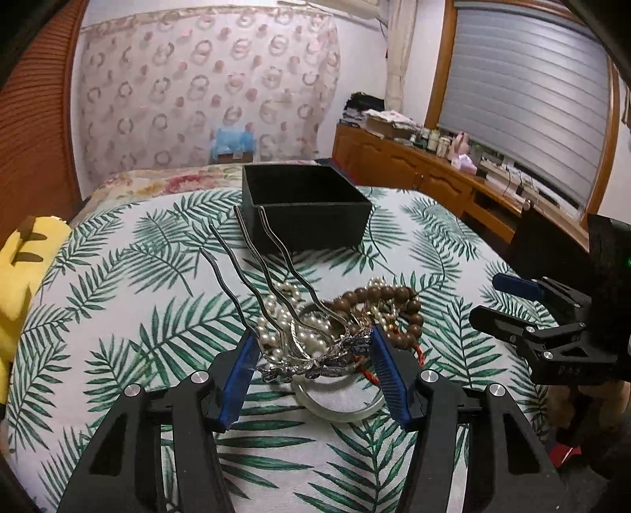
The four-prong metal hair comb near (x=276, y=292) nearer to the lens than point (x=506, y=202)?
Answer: Yes.
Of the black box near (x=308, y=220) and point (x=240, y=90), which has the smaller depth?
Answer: black box near (x=308, y=220)
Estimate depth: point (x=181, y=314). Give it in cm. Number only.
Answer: 17.6
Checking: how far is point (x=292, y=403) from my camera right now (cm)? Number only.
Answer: 13.9
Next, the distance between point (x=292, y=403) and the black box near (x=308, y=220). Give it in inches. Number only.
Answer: 6.5
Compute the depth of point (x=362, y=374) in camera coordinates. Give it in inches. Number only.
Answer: 6.4
